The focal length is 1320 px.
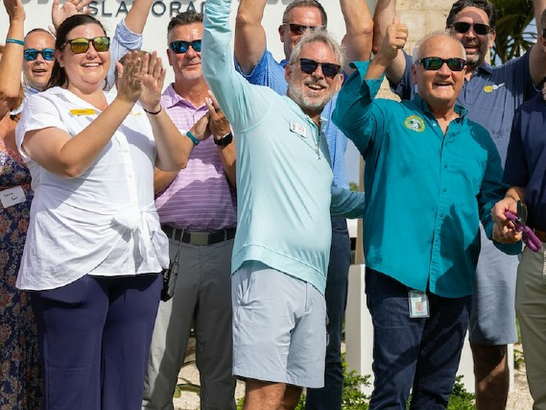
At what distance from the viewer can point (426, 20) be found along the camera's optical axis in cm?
1117

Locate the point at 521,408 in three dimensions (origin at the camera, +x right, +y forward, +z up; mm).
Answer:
(1801, 9646, -1472)

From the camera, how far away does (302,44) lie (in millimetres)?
5364

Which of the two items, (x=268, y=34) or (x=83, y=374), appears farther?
(x=268, y=34)

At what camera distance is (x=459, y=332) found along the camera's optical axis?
5574 mm

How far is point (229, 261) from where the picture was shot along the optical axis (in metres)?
5.87

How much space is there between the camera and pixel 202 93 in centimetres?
612

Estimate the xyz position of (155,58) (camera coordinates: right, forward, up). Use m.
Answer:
(-0.44, 5.00, 0.56)

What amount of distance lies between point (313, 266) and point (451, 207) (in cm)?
71

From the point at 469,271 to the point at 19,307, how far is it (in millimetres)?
1913

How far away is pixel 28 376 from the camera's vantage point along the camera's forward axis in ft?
18.6

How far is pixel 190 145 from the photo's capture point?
5.49 meters

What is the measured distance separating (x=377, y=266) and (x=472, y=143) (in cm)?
70

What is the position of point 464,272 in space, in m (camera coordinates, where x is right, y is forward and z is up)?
(0.80, 5.53, -0.28)

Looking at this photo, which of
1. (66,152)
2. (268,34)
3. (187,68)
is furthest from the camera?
(268,34)

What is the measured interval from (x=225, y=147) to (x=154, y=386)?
3.70 ft

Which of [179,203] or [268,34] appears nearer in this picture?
[179,203]

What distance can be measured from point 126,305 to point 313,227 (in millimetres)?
818

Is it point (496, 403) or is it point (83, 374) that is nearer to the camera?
point (83, 374)

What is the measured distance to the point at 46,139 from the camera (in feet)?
16.7

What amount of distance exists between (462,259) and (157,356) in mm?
1450

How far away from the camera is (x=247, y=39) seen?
606 cm

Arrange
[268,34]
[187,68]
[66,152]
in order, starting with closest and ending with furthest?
[66,152] < [187,68] < [268,34]
